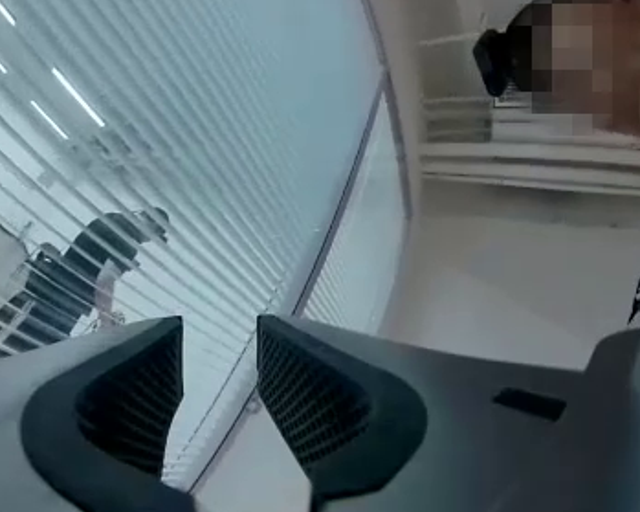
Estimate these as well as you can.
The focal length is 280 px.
- Between the point at (30, 175) and the point at (87, 70), what's the distance in inches? Answer in a sentence.
- A straight line from the point at (30, 175) to the point at (87, 70) would be 5.1 inches long.
- Say how much deeper the point at (463, 109) sits than the point at (393, 153). Report lengths in inches. Answer in a sentence.
- The point at (463, 109) is farther from the camera than the point at (393, 153) by 21.6 inches.
- Find the real distance, not the image one, between the point at (455, 276) and the point at (393, 153). Report lengths in inches. Answer in a sentence.
- The estimated distance from the point at (393, 153) to the point at (455, 276) is 37.2 inches.
- Let me know the depth of the point at (417, 6). Report lengths in inches. Answer in a sentence.
- Measured from the camera, the point at (417, 6) is 49.5 inches away.
